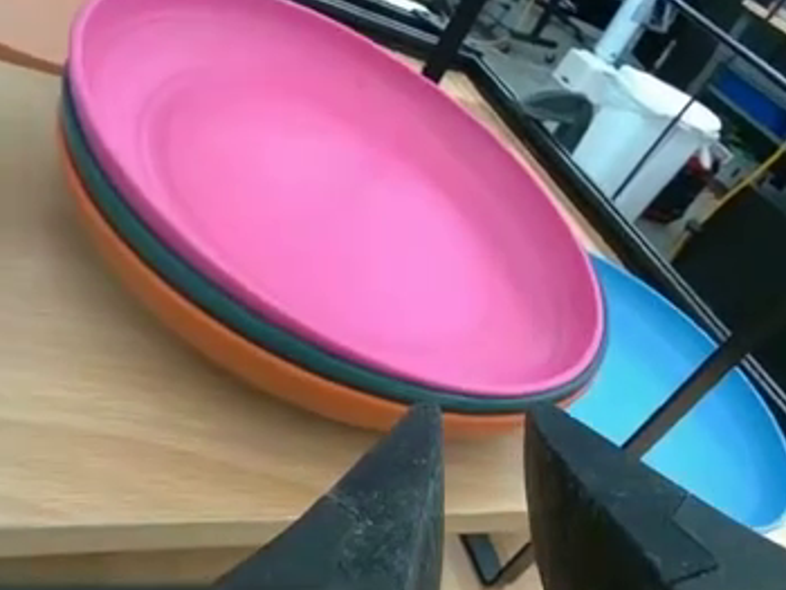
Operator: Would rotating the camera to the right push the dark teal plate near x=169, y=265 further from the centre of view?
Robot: yes
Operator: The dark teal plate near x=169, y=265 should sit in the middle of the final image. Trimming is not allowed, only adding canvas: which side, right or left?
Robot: left
